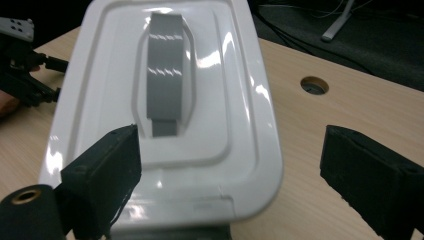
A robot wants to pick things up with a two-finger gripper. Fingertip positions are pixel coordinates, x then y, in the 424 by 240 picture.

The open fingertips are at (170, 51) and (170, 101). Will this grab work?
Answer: No

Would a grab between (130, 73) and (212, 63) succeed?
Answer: Yes

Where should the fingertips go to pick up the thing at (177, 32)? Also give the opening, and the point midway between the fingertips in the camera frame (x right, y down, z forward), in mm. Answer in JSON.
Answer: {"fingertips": [[143, 75], [198, 73]], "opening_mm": 50, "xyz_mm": [-37, -41, 195]}

